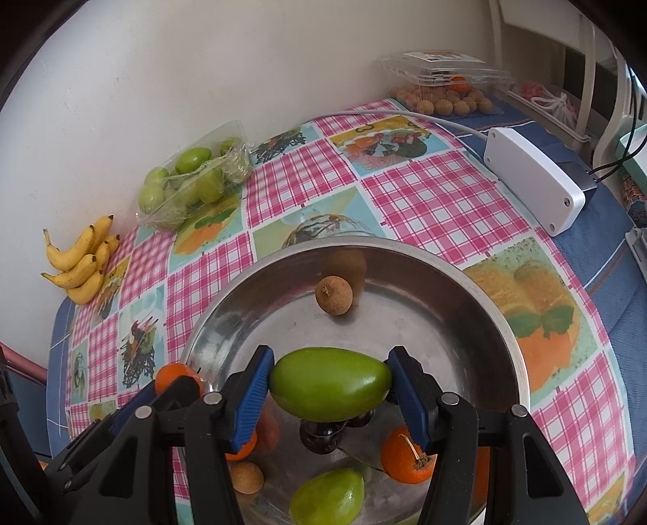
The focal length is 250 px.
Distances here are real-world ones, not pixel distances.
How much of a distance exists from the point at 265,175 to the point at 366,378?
289 mm

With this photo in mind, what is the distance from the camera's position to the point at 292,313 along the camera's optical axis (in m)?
0.191

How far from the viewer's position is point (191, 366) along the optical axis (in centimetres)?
16.3

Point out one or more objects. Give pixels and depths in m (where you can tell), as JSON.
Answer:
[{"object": "mandarin", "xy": [407, 454], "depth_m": 0.100}, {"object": "oval green fruit", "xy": [330, 384], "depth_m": 0.093}, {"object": "bowl", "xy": [448, 309], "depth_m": 0.144}, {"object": "white power box", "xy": [534, 182]}]

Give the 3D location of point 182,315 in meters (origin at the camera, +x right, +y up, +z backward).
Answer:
(-0.151, -0.032, -0.226)

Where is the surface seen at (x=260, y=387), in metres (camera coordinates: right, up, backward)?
(-0.028, -0.043, -0.094)

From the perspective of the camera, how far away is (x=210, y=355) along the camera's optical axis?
0.175m

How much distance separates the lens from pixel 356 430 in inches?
5.56

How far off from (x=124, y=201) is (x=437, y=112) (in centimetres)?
55.4

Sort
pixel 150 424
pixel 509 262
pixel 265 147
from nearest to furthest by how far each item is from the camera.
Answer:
pixel 150 424 < pixel 509 262 < pixel 265 147

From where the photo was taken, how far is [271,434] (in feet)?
0.503

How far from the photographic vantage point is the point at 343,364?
99 mm

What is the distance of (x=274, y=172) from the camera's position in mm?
294

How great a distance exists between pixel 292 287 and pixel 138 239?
0.360 m

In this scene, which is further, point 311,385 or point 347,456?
point 347,456

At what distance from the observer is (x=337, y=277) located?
0.170 meters

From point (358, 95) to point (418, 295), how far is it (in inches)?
13.98

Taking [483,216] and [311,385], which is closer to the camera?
[311,385]
